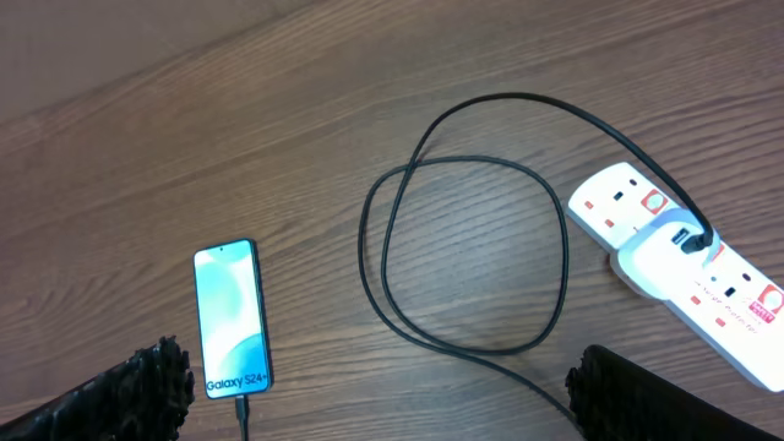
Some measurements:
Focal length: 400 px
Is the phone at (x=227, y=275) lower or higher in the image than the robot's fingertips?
higher
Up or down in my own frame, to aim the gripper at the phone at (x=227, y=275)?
down
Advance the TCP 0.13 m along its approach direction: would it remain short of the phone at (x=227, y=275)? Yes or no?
yes
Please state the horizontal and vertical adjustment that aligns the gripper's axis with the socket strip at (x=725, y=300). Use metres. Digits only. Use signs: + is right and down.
[0.260, 0.113]
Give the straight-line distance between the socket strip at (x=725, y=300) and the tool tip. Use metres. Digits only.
0.337
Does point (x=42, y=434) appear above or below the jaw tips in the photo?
below
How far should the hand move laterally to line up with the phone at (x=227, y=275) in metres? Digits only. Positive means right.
-0.176
